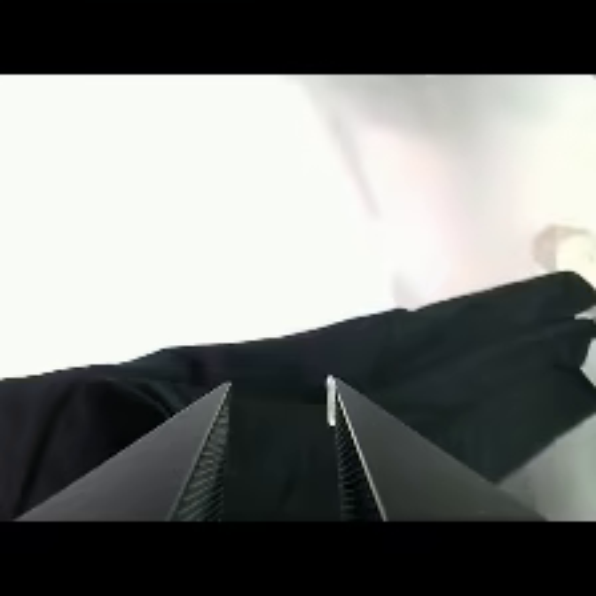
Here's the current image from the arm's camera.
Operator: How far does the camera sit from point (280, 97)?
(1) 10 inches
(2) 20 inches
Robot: (2) 20 inches
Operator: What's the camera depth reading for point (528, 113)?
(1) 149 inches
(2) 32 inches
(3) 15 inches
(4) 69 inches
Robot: (2) 32 inches
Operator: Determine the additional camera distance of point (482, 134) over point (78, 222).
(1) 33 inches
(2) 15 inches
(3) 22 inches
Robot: (2) 15 inches
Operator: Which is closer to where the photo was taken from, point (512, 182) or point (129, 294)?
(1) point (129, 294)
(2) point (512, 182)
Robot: (1) point (129, 294)
